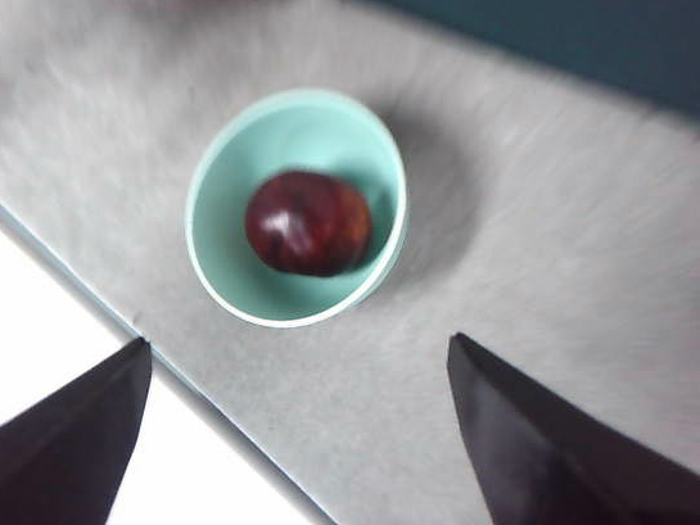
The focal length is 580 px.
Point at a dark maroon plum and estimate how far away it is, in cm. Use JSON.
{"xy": [307, 217], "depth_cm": 27.4}
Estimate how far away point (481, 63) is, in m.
0.321
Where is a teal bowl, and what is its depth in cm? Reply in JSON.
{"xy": [312, 130], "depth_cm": 32.1}
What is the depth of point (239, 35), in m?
0.401
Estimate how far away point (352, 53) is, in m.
0.358
